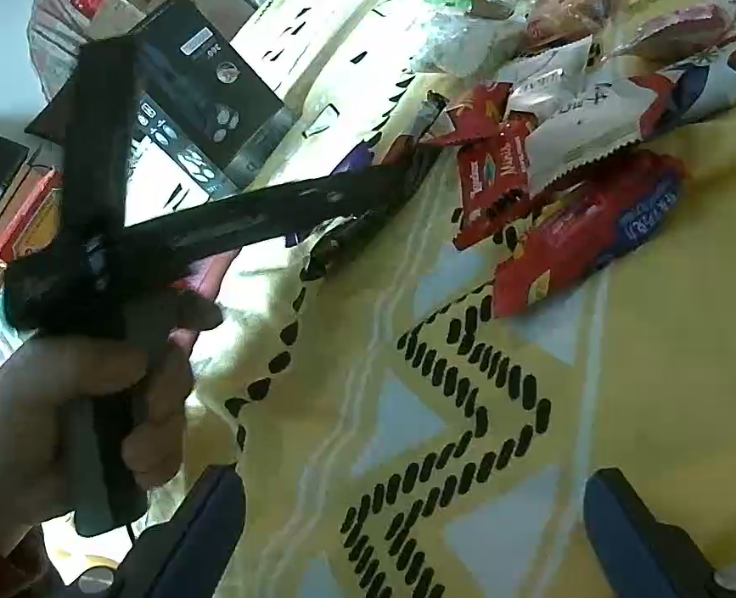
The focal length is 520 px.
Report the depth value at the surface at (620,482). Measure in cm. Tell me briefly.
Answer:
Around 9.6 cm.
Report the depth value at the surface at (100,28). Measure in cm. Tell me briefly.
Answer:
Around 167.1 cm.
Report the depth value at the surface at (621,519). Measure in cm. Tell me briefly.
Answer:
Around 8.5 cm.
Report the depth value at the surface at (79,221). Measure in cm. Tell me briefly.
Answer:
Around 16.2 cm.
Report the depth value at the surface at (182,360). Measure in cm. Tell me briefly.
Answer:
Around 20.1 cm.
